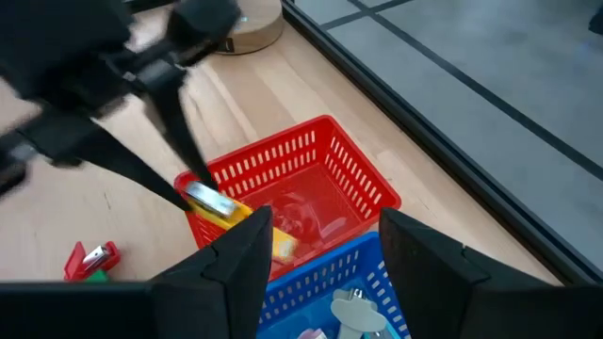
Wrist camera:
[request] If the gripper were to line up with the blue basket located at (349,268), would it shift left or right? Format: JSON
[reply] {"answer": "right"}
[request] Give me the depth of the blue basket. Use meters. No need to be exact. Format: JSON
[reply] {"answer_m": 0.25}
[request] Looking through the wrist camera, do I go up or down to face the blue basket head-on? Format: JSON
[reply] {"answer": "down"}
